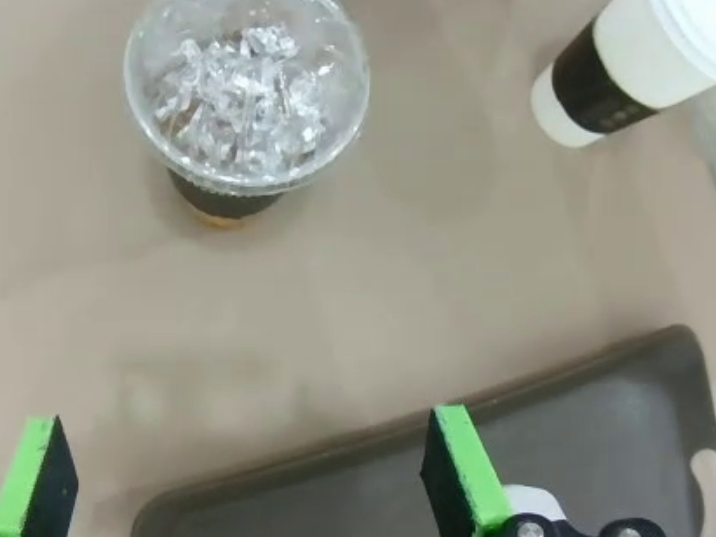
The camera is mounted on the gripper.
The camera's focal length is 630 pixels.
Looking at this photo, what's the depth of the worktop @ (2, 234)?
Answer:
317 millimetres
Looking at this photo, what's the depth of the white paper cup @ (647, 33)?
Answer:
300 millimetres
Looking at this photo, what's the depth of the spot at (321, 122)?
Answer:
216 millimetres
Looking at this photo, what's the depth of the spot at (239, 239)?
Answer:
355 millimetres
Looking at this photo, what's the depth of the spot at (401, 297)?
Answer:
376 millimetres
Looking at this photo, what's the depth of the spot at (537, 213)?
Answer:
413 millimetres
